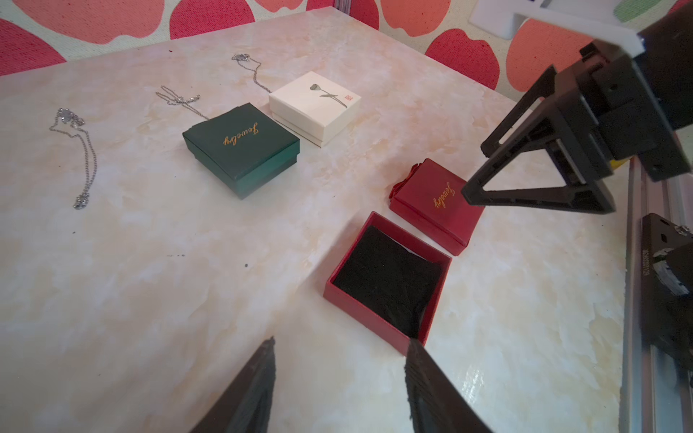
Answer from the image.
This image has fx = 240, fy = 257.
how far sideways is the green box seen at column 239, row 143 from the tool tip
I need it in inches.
4.1 in to the left
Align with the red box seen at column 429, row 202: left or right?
Right
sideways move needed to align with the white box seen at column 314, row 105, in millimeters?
35 mm to the left
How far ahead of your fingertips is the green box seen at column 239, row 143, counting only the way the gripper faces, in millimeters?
About 188 mm
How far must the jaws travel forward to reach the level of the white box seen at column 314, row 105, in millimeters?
About 266 mm
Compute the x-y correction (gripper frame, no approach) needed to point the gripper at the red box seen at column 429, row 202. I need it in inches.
3.7 in to the right, 0.9 in down
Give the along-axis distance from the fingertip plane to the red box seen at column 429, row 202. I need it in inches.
About 6.9 in
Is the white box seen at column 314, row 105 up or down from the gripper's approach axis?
Up
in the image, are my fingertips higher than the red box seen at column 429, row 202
No
